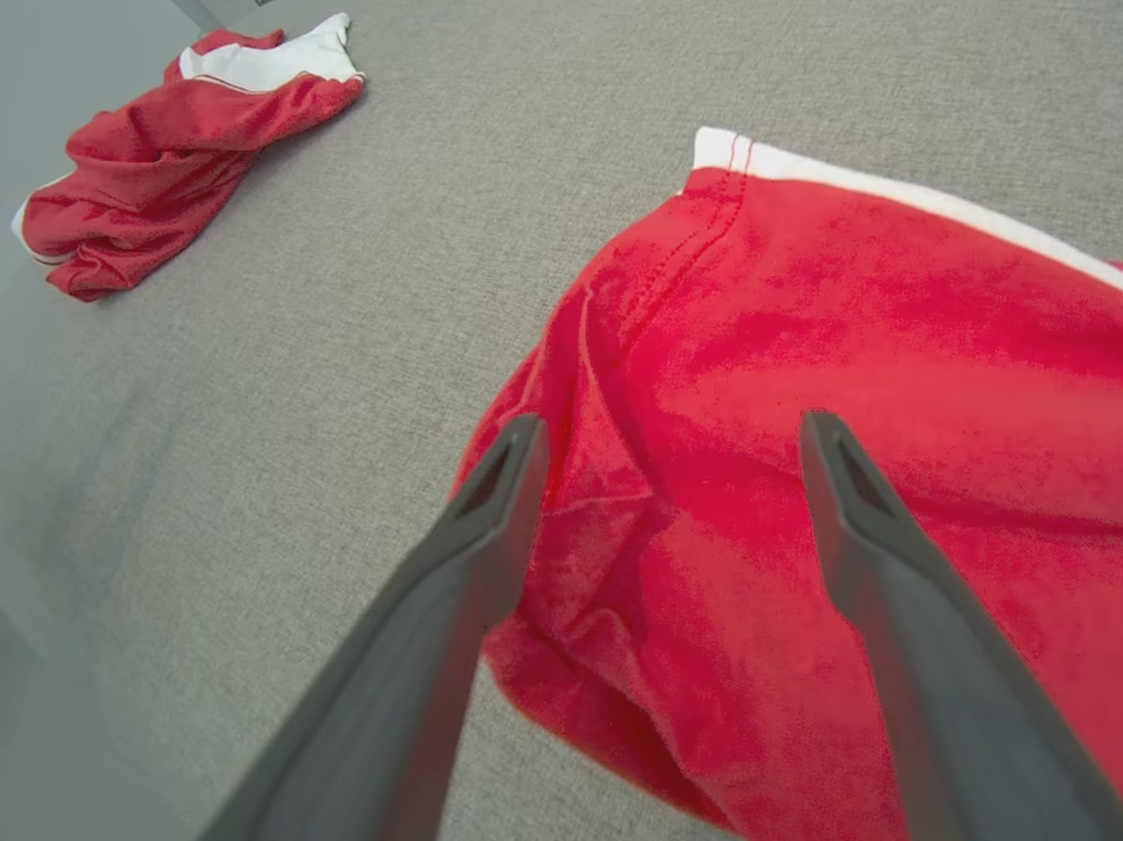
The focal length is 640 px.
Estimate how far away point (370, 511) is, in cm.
21.8
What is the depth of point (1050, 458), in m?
0.15
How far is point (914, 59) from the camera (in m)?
0.23
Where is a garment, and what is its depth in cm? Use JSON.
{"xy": [161, 153], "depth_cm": 30.8}
